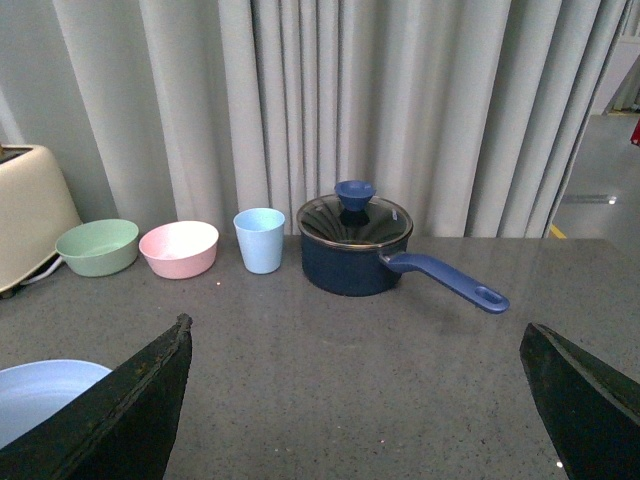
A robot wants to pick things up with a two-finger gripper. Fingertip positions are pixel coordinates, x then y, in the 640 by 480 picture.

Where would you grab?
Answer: [[232, 249], [289, 242]]

